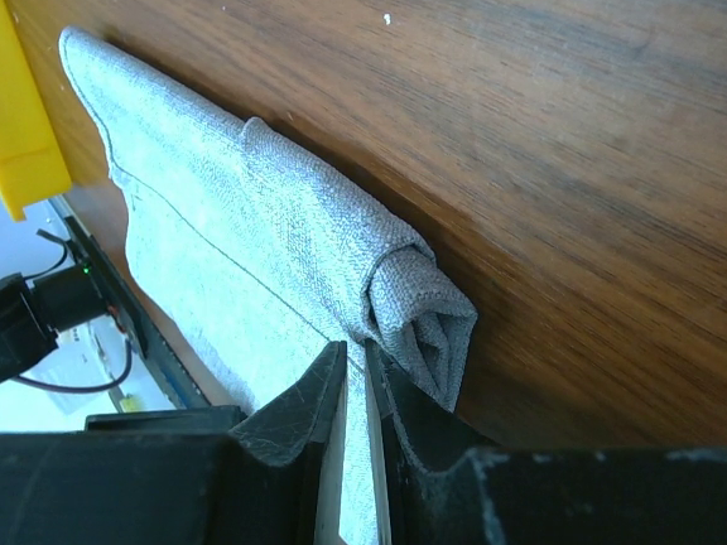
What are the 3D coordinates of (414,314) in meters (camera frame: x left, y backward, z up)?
(-0.011, -0.109, -0.009)

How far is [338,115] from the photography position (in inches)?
5.04

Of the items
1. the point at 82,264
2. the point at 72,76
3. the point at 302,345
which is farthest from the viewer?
the point at 82,264

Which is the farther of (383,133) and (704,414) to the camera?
(383,133)

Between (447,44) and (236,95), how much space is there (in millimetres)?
92

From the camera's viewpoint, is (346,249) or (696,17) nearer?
(696,17)

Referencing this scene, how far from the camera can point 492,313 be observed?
0.113 metres

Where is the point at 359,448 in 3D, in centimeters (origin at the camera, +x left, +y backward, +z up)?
(0.2, -16.8, -6.0)

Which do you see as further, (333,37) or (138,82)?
(138,82)

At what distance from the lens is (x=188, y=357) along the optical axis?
0.401 meters

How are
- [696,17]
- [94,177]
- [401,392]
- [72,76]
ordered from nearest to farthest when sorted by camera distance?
[696,17], [401,392], [72,76], [94,177]

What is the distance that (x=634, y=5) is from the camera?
69 millimetres

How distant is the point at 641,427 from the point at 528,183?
0.169 feet

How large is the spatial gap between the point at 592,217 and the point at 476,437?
42mm

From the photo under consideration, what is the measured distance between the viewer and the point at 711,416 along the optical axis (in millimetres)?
82

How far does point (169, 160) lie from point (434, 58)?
0.150m

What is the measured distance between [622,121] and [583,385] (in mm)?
53

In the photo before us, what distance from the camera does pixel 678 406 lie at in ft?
0.283

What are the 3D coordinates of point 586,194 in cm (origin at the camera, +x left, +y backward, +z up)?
(-3.8, -8.5, 1.3)

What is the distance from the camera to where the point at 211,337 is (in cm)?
26.3

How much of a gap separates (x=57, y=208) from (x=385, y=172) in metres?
0.671

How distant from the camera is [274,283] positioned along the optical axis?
0.178 m

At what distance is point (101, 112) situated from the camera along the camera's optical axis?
250 millimetres
